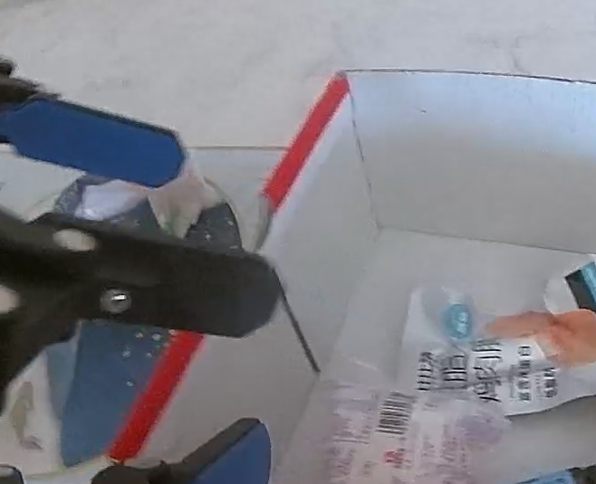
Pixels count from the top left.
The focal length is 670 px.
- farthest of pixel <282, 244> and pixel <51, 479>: pixel <51, 479>
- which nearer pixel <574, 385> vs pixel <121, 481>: pixel <121, 481>
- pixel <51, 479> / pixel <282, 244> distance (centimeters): 19.1
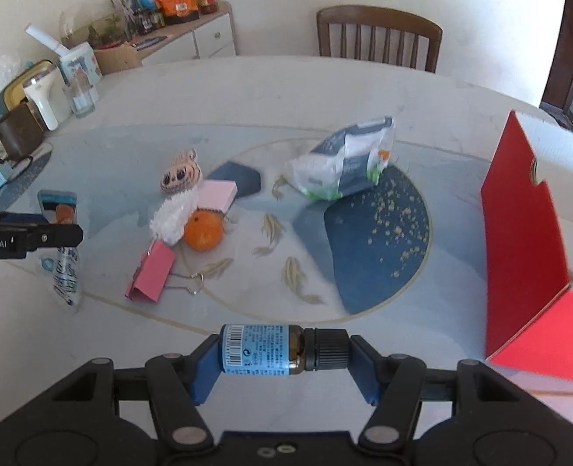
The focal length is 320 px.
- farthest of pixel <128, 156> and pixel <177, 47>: pixel <177, 47>
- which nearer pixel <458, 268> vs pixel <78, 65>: pixel <458, 268>
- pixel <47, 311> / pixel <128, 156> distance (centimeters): 24.9
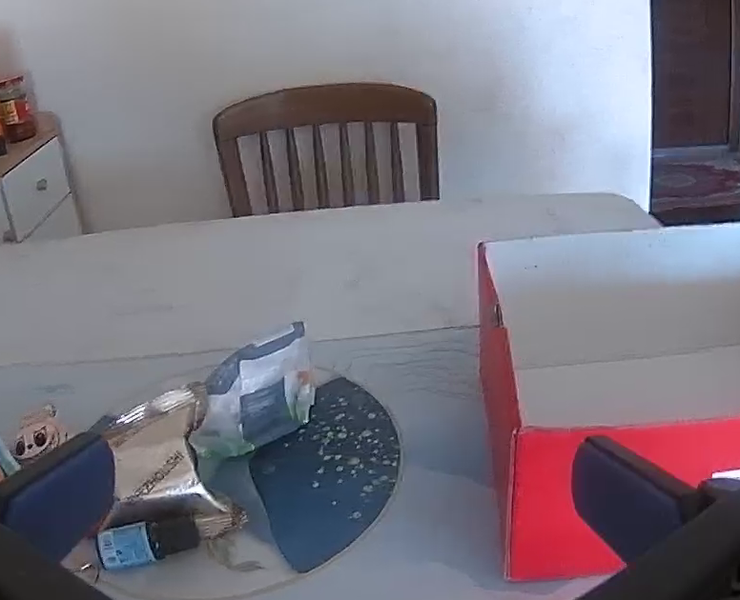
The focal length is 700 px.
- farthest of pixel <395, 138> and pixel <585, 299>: pixel <395, 138>
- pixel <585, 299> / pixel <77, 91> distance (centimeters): 127.7
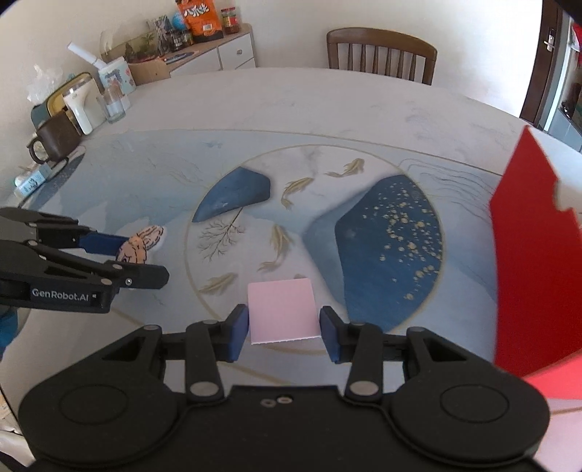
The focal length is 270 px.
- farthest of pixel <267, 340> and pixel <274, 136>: pixel <274, 136>
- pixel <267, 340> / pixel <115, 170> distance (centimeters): 38.5
